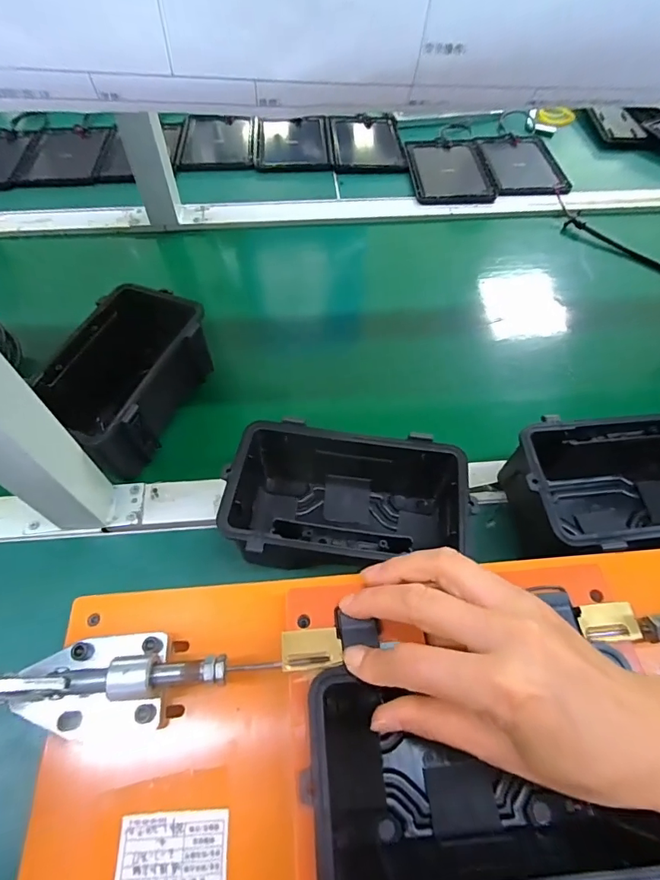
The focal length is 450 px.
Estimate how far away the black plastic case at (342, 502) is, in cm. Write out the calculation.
Endpoints: (224, 489), (466, 519)
True size ≈ 19.8 cm
Size in the image = √((466 - 224)² + (519 - 489)²) = 244 px
Depth = focal length × true size / size in the image = 450 × 19.8 / 244 = 36.5 cm
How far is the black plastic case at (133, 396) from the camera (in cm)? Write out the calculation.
Endpoints: (200, 305), (82, 449)
True size ≈ 17.8 cm
Size in the image = √((200 - 82)² + (449 - 305)²) = 186 px
Depth = focal length × true size / size in the image = 450 × 17.8 / 186 = 43.1 cm
